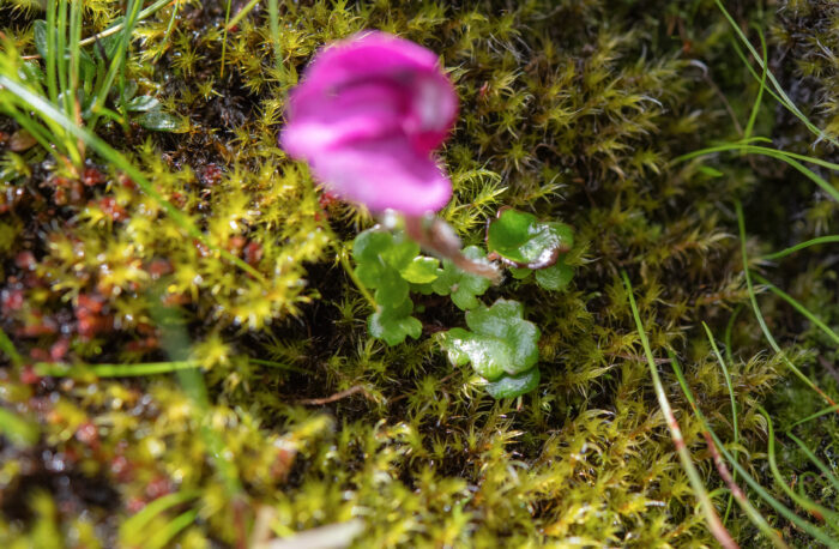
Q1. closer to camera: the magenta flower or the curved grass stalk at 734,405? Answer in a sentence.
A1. It's the magenta flower.

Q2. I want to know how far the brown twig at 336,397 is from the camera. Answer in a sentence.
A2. It's 9.5 cm away.

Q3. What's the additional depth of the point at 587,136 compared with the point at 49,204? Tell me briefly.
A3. Roughly 2.2 cm farther from the camera.

